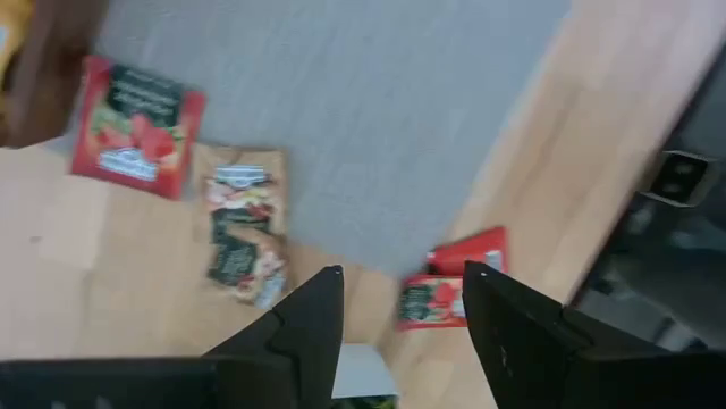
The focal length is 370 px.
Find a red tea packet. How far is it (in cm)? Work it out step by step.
Position in the image: (135, 125)
Edges: (119, 184), (149, 74)
Size in pixels = √((149 - 119)² + (184 - 74)²) = 114 px
Physical size ≈ 7.6 cm
Depth = focal length × physical size / size in pixels = 370 × 7.6 / 114 = 24.7 cm
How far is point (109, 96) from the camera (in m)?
0.23
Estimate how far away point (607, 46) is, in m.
0.29
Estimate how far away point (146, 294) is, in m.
0.28
